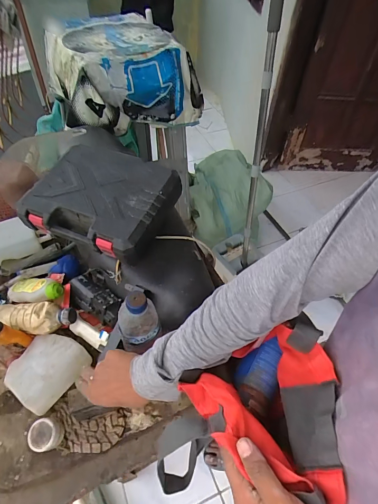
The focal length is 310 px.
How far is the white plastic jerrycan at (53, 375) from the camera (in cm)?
56.8
